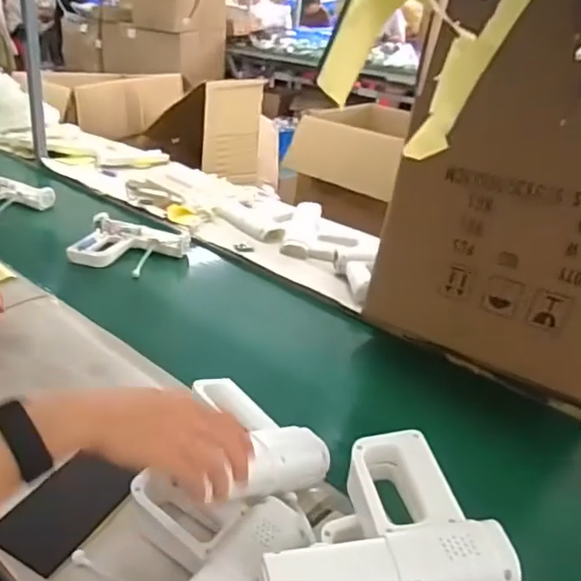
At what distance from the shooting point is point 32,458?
380 mm

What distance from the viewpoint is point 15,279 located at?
1.019m

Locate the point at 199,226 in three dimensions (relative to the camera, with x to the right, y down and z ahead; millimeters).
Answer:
(-224, -146, 1346)

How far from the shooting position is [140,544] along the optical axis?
0.538 meters

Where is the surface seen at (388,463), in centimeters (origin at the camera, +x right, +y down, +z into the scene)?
(10.1, 18.4, 59.0)

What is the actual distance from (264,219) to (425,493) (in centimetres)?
94.5

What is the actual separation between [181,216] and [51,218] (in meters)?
0.350

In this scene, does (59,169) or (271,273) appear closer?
(271,273)

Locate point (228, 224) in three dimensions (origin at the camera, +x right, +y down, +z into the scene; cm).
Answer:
(-15.6, -15.2, 136.4)

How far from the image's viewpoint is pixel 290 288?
3.729 feet

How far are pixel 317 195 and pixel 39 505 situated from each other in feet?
5.600

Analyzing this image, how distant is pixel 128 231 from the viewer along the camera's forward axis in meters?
1.246

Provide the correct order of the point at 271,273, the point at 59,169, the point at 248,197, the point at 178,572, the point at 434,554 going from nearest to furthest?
1. the point at 434,554
2. the point at 178,572
3. the point at 271,273
4. the point at 248,197
5. the point at 59,169

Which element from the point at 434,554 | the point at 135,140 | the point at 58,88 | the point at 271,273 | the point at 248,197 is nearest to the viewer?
the point at 434,554

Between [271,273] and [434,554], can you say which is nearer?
[434,554]

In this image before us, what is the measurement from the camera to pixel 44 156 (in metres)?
1.704

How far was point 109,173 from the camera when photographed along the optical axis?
1686 millimetres

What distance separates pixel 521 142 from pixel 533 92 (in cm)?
5.8

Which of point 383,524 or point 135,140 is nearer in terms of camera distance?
point 383,524

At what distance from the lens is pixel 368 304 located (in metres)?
0.986

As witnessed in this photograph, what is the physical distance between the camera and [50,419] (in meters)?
0.399

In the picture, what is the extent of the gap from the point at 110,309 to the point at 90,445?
659 millimetres

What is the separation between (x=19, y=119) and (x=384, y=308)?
5.065 feet
